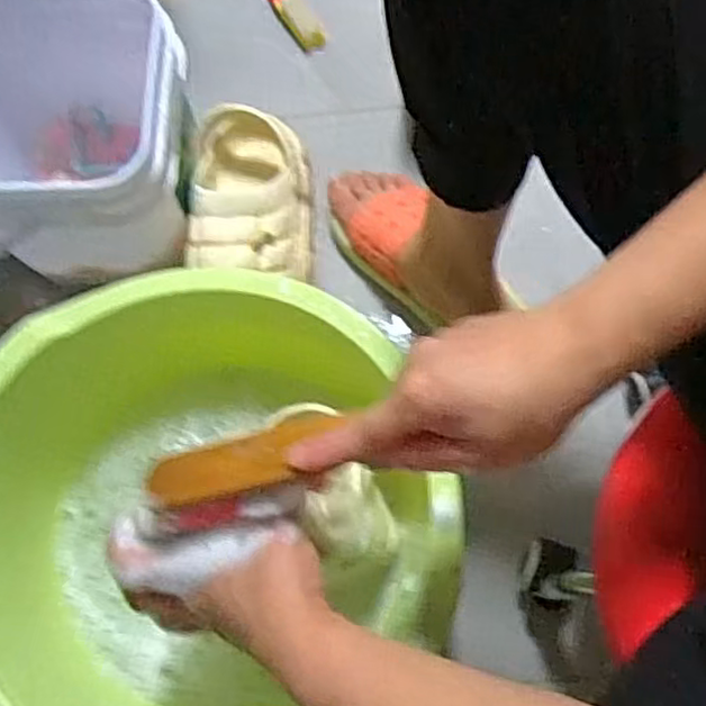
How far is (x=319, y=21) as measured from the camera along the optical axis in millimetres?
880

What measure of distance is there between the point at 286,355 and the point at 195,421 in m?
0.103

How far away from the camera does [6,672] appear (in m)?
0.502

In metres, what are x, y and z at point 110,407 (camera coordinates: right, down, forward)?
(-0.209, 0.048, 0.655)

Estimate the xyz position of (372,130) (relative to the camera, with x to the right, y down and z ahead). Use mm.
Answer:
(23, -242, 823)

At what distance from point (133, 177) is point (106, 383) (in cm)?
17.1

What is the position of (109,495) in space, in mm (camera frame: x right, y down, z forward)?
(-216, 127, 670)

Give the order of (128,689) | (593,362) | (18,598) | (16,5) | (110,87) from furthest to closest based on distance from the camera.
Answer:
(110,87)
(16,5)
(128,689)
(18,598)
(593,362)

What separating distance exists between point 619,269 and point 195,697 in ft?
1.601

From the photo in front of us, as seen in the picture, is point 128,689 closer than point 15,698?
No

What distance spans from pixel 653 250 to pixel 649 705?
0.250 m

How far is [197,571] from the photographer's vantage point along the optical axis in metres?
0.414

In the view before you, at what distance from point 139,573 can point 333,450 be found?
14.5 centimetres

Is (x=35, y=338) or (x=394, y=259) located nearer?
(x=35, y=338)

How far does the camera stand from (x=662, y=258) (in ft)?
1.044

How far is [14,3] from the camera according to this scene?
664mm

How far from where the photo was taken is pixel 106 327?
1.946ft

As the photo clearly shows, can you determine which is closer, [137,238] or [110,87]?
[137,238]

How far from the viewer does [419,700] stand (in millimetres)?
311

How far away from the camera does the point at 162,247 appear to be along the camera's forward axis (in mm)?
687

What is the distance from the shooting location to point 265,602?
1.275 feet

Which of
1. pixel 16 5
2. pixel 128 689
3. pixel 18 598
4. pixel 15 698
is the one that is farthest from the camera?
pixel 16 5

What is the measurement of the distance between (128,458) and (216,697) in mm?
220
